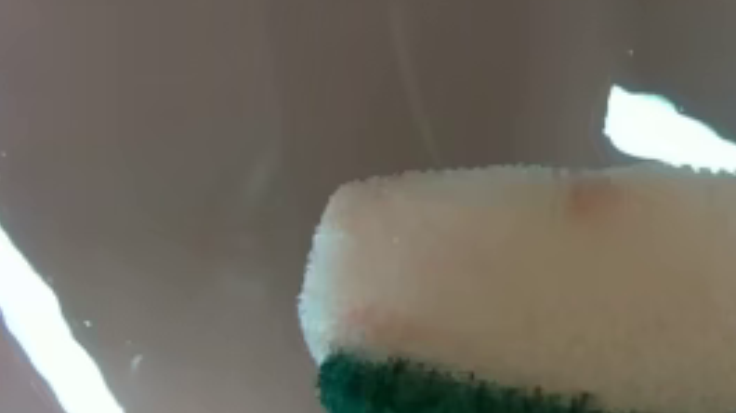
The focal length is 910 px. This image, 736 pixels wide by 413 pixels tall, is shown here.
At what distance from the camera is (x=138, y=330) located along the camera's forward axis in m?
0.151

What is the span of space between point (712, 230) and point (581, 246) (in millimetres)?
12

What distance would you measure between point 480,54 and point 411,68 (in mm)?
10

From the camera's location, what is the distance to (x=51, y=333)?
0.502ft

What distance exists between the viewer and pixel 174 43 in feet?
0.438

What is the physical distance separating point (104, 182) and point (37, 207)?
0.011 m

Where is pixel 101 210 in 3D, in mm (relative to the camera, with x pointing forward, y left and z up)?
(144, 38, -1)

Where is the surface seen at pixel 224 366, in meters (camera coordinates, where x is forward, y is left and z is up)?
(0.153, 0.022, -0.026)

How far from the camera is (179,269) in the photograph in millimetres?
147

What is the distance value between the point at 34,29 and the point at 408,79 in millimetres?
50

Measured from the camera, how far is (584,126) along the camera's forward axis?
13.2 centimetres

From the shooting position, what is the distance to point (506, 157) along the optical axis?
0.135 meters

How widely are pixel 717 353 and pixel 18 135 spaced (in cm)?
10.6

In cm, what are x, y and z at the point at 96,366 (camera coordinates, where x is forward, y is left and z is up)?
(15.5, 4.2, -2.6)

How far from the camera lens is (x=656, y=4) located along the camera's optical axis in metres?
0.124

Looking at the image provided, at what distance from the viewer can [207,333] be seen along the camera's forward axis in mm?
151

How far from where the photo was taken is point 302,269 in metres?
0.145
